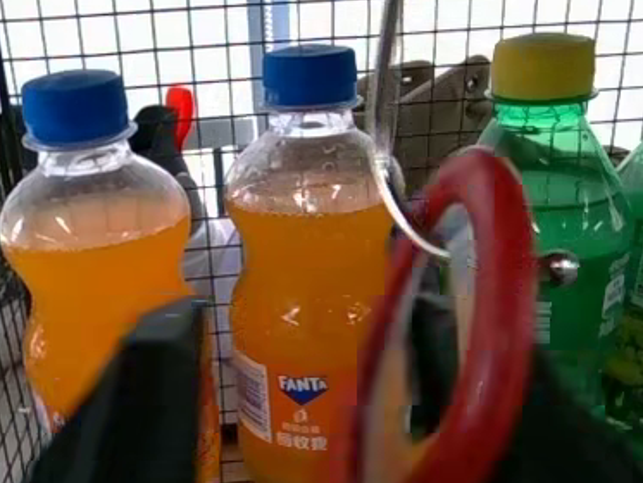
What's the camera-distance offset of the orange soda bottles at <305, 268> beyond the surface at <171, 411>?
The orange soda bottles at <305, 268> sit 14.3cm further back.
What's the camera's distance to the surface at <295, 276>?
I'd estimate 21.6cm.
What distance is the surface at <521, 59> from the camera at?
The surface at <521, 59> sits about 21.8cm away.
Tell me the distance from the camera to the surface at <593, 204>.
Maybe 22.8cm.
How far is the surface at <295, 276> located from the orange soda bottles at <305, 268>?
Roughly 0.5cm.
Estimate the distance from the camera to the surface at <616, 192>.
The surface at <616, 192> sits about 23.6cm away.
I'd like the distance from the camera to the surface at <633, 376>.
The camera is 26.6cm from the surface at <633, 376>.
